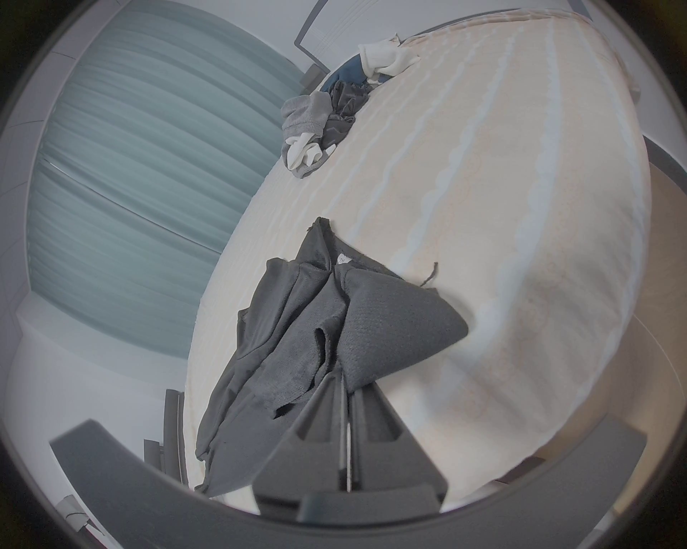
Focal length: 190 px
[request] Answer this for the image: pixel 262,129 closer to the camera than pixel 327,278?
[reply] nope
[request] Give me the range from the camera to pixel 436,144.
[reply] about 6.0 in
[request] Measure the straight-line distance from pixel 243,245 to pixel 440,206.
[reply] about 26.9 in
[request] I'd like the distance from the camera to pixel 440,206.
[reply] about 5.1 in
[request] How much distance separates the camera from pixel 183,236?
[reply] about 49.6 in
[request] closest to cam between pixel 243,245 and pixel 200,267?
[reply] pixel 243,245
